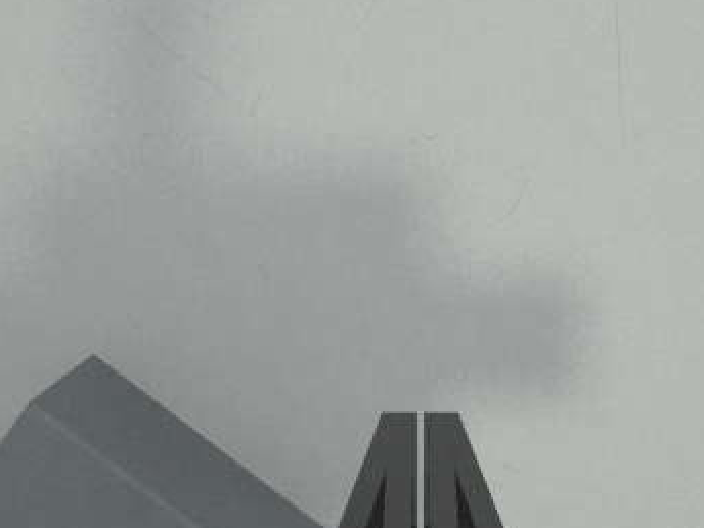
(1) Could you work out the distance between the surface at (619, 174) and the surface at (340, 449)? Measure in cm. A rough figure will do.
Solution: Somewhere around 8 centimetres.
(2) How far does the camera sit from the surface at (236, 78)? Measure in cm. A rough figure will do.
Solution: Roughly 15 centimetres.
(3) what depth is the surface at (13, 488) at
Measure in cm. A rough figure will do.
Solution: Maybe 15 centimetres.
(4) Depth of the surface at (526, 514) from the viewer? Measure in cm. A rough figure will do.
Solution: Around 16 centimetres.
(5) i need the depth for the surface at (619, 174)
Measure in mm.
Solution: About 144 millimetres.
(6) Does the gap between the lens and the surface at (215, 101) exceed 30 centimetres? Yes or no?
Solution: no
